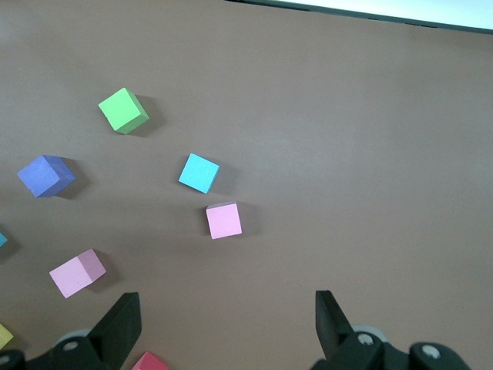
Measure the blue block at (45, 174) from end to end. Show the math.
Actual span ≈ 7.6 cm
Endpoints: (34, 160), (59, 192)
Span in the image = √((59 − 34)² + (192 − 160)²) = 41 px
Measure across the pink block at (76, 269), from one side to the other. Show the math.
Actual span ≈ 5.9 cm
Endpoints: (70, 259), (86, 286)
Span in the image = √((86 − 70)² + (286 − 259)²) = 31 px
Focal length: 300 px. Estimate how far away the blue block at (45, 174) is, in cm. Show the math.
Distance from the camera = focal length × actual span / span in the image = 300 × 7.6 / 41 = 55.6 cm
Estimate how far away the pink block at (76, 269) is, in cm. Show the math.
Distance from the camera = focal length × actual span / span in the image = 300 × 5.9 / 31 = 57.1 cm
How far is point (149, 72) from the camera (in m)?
0.619
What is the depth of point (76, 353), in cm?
9.8
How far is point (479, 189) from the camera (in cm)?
64.8
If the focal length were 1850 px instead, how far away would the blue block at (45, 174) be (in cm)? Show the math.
Distance from the camera = focal length × actual span / span in the image = 1850 × 7.6 / 41 = 342.9 cm
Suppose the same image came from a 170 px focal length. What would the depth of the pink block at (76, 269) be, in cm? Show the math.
Distance from the camera = focal length × actual span / span in the image = 170 × 5.9 / 31 = 32.4 cm
